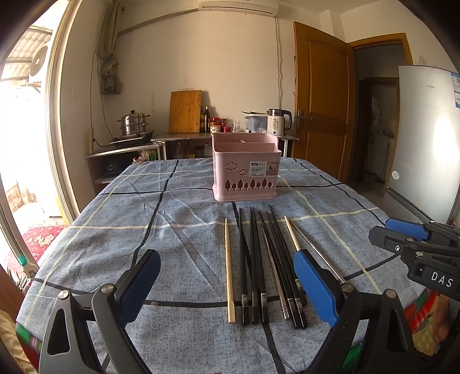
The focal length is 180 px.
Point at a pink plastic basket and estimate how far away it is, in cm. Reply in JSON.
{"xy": [245, 160], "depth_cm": 36.1}
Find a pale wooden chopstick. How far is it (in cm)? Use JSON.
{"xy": [230, 304], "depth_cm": 17.1}
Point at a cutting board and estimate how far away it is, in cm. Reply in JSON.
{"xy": [186, 103], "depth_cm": 150.0}
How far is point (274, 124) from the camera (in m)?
1.312
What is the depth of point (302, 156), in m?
1.563
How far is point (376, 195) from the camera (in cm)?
217.7
